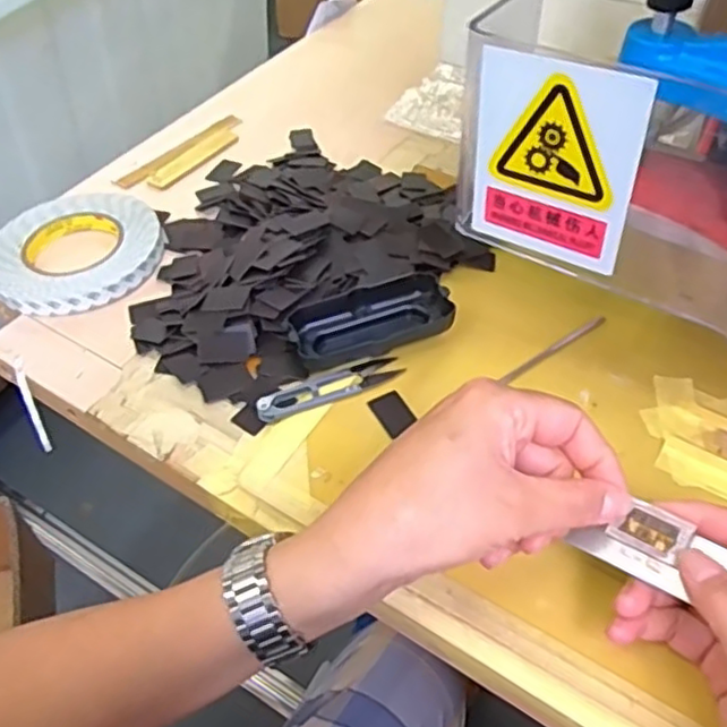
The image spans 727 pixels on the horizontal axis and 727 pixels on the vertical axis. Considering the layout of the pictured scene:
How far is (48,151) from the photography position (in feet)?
4.512

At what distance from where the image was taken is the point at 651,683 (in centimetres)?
35.9

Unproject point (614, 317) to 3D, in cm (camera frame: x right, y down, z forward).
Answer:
(18.1, -3.3, 53.5)

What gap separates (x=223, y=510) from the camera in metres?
0.457

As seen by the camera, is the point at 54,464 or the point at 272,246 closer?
the point at 272,246

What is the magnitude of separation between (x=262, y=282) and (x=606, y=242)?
252mm

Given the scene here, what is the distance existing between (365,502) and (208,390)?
0.713ft

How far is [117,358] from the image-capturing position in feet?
1.741

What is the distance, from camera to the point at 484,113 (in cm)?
35.6

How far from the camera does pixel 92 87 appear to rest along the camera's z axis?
1378mm

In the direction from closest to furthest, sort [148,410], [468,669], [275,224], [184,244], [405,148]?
[468,669] < [148,410] < [275,224] < [184,244] < [405,148]

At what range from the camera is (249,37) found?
5.559ft

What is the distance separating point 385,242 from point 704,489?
0.282 m

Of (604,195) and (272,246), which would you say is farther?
(272,246)

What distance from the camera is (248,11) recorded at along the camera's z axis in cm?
165.7

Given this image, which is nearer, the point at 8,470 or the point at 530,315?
the point at 530,315

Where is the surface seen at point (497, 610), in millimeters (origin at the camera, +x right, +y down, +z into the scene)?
(70, 130, 383)

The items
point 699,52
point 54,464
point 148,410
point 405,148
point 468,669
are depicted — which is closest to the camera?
point 699,52

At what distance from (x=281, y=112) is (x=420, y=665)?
1.830 feet

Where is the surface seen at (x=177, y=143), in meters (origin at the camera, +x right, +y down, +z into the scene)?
(-0.188, -0.222, 0.737)

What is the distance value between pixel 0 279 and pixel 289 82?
1.316 ft

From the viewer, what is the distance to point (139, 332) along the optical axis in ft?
1.793

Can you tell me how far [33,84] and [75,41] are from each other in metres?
0.107
